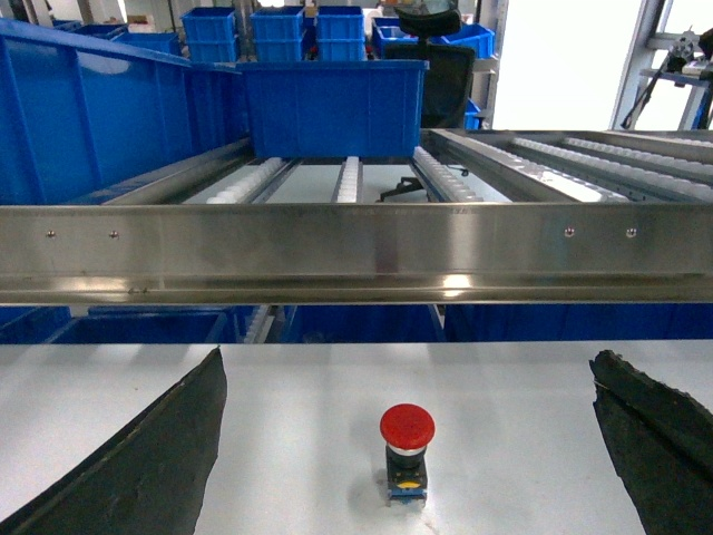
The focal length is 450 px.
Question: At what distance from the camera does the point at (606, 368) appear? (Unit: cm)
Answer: 9.3 cm

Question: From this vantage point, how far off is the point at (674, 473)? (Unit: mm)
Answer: 75 mm

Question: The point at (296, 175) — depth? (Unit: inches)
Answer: 33.5 in

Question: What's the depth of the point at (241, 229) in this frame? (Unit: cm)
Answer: 38.5 cm

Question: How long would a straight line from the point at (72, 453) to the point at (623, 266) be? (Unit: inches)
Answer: 19.9 in

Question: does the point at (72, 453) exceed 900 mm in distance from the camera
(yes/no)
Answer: no

